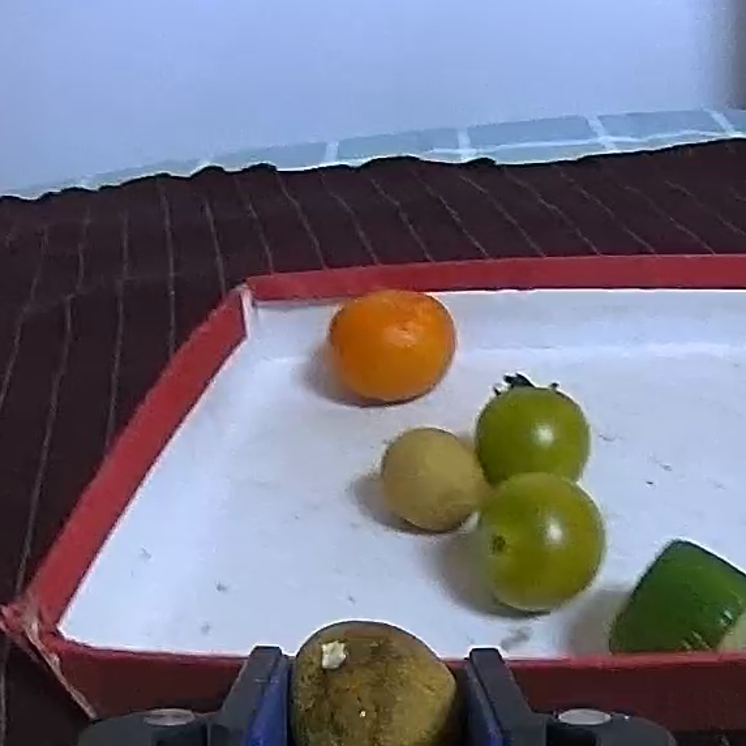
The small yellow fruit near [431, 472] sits 10.6 inches from the camera.
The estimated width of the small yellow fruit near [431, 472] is 1.1 inches.
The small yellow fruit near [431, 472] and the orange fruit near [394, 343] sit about 2.8 inches from each other.
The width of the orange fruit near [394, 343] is 1.7 inches.
